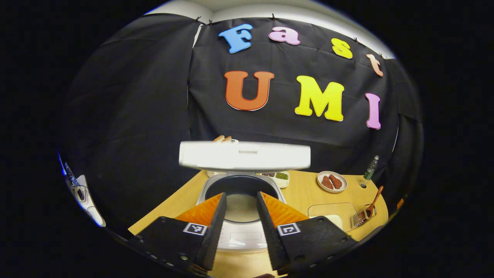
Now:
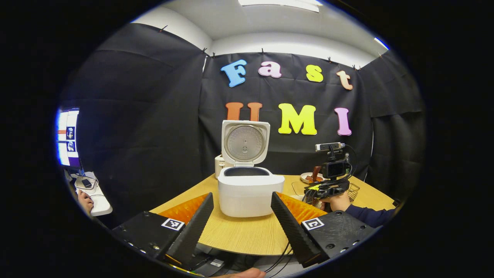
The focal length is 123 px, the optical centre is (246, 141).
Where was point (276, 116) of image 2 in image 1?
[292, 91]
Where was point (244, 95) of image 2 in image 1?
[250, 62]
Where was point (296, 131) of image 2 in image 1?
[318, 114]
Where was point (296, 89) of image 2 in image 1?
[321, 61]
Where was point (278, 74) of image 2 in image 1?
[296, 41]
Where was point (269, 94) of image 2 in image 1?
[284, 63]
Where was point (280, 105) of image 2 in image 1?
[299, 78]
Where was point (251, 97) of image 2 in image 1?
[259, 66]
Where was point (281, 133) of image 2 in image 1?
[299, 114]
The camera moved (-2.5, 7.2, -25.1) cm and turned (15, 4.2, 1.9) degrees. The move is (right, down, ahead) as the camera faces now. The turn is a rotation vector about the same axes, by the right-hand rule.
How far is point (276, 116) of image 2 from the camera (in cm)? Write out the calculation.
Same point in image 1: (292, 91)
Lens distortion: too large to triangulate
Depth ≈ 97.2 cm
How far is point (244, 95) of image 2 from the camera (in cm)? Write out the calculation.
Same point in image 1: (250, 62)
Lens distortion: too large to triangulate
Depth ≈ 99.9 cm
